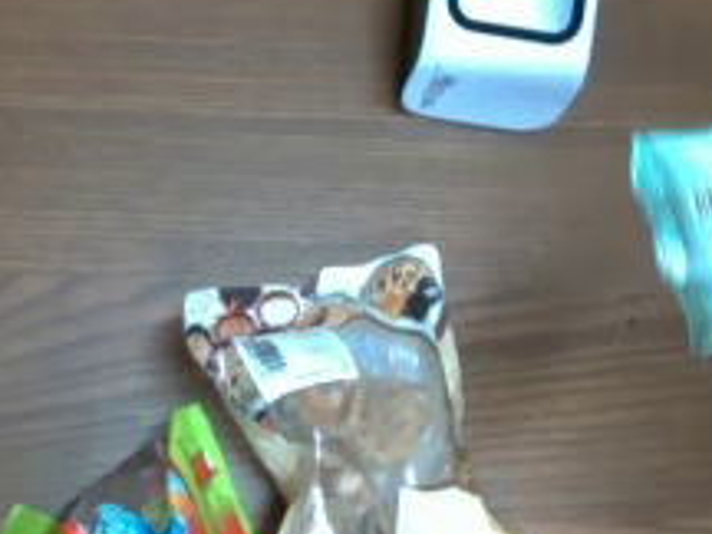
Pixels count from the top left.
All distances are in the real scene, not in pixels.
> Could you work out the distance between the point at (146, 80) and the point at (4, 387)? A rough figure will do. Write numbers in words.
eighteen centimetres
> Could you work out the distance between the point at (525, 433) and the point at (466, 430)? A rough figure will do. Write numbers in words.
three centimetres
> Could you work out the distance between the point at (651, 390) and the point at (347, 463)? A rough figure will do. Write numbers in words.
nineteen centimetres
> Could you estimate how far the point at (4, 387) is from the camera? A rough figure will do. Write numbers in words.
fifty-one centimetres
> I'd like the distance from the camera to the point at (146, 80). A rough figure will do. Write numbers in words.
fifty-seven centimetres
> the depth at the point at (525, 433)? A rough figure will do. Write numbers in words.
fifty-seven centimetres
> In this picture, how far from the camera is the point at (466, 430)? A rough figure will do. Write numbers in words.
fifty-six centimetres
